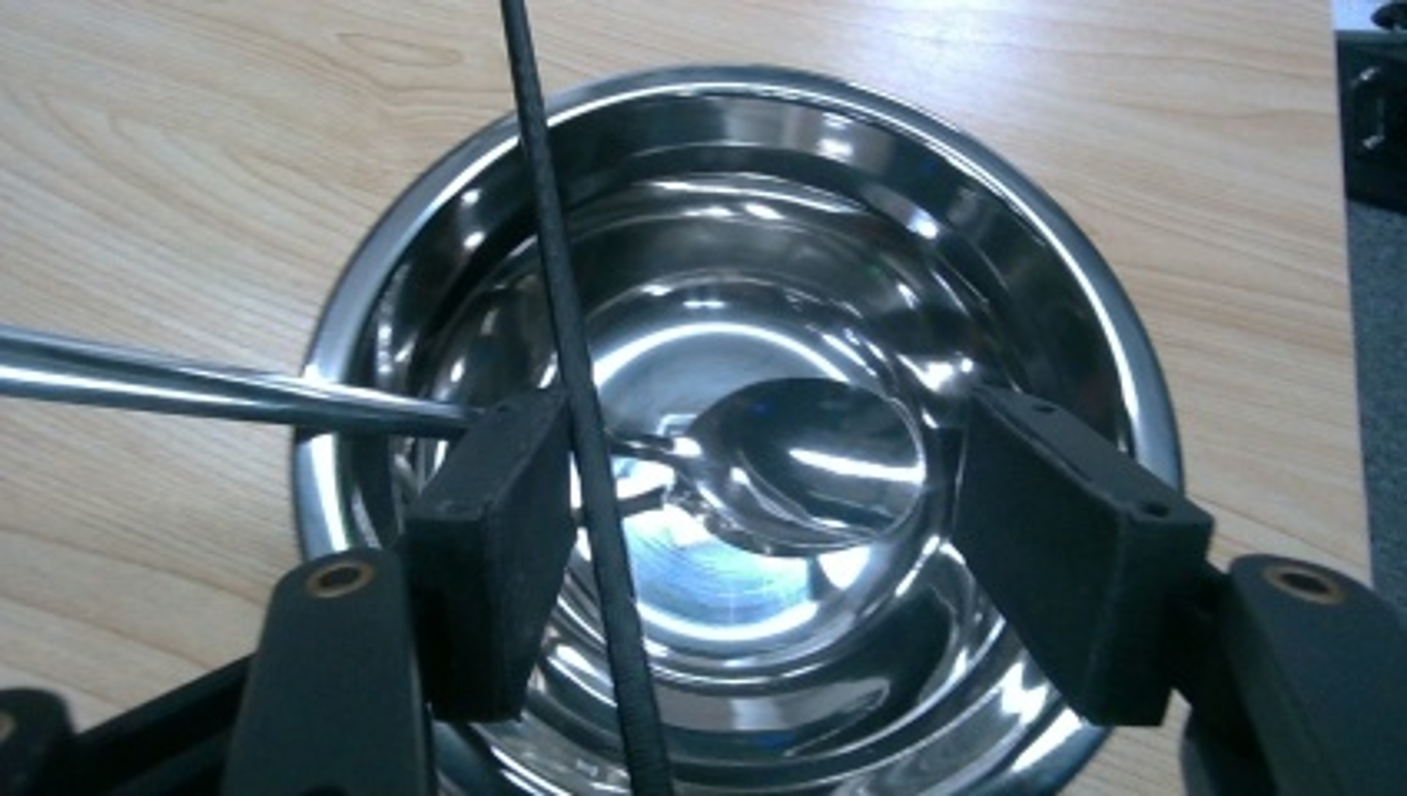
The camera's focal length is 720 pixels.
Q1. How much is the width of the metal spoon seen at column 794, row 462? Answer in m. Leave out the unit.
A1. 0.035

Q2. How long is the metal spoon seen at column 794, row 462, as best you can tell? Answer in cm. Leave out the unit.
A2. 5.3

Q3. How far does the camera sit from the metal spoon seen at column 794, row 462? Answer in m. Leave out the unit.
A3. 0.146

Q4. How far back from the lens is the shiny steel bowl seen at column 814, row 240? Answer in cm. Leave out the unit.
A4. 15.5

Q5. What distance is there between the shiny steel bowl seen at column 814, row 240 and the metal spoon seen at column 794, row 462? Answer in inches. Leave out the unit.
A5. 1.9

